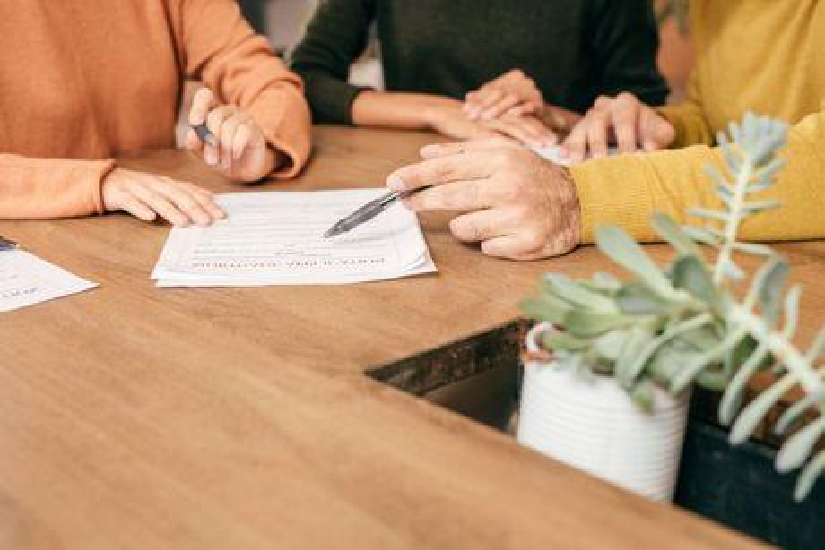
Input: Calculate the distance from the white ribbed pot located at <601, 427> to the white paper document located at <293, 242>.
Output: about 385 mm
Input: What's the depth to the white paper document located at <293, 242>?
Output: about 1141 mm
Input: Quick one: depth of the white ribbed pot?
Output: about 841 mm
Input: How far into the scene is the black pen located at <368, 212>, counting from the camera?
Output: about 1157 mm
Input: Given 500 mm, is the spot at pixel <465, 235> nearer the camera than that?
Output: nope
